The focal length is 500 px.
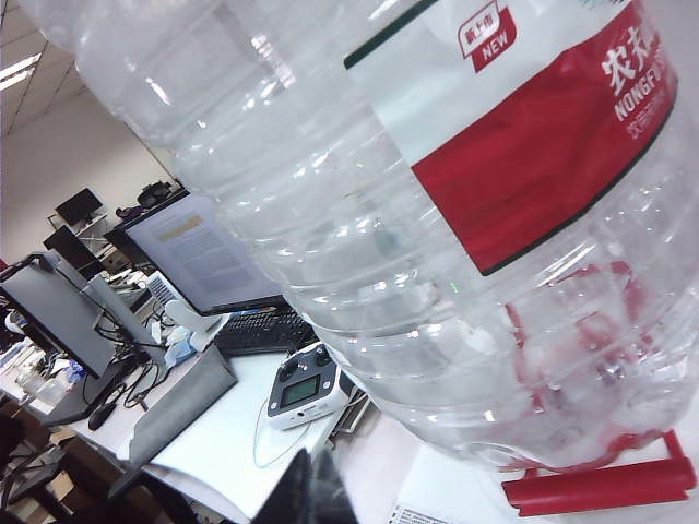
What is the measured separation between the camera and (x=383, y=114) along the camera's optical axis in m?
0.17

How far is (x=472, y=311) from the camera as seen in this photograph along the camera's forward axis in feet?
0.70

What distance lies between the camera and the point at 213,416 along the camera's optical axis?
109.7 cm

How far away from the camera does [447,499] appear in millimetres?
402

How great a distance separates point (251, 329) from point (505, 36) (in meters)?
1.19

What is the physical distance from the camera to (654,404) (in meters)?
0.25

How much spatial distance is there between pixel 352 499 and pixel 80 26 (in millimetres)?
723

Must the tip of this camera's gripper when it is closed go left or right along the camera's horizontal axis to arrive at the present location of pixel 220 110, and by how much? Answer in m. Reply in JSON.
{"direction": "left", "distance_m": 0.047}

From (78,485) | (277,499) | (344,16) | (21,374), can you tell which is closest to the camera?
(277,499)

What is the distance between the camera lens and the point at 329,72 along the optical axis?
0.18 meters

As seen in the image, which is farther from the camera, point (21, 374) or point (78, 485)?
point (21, 374)

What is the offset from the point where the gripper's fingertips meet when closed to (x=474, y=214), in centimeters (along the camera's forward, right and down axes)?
(9.5, 5.5, -5.5)

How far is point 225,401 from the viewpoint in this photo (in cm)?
111.8

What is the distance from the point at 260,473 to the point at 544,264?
76.3 centimetres

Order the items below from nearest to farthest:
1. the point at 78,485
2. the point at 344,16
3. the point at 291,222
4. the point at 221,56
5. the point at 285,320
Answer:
the point at 344,16 → the point at 221,56 → the point at 291,222 → the point at 285,320 → the point at 78,485

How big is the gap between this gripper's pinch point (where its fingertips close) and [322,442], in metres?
0.78

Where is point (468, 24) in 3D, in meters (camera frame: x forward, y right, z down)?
(0.165, 0.037, -0.078)

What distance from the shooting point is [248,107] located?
0.651ft

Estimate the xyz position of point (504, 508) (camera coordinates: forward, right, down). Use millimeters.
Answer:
(367, 109, 182)

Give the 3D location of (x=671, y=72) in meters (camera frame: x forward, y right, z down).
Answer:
(0.214, 0.136, -0.081)

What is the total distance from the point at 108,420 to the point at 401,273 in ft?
5.65

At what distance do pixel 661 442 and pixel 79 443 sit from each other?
2.43 metres

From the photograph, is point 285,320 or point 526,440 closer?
point 526,440

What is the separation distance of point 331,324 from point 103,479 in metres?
2.40

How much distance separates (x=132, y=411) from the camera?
1.58 m

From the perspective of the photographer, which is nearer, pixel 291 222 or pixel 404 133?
pixel 404 133

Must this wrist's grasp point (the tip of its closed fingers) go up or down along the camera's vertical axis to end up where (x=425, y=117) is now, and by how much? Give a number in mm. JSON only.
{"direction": "up", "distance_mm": 87}
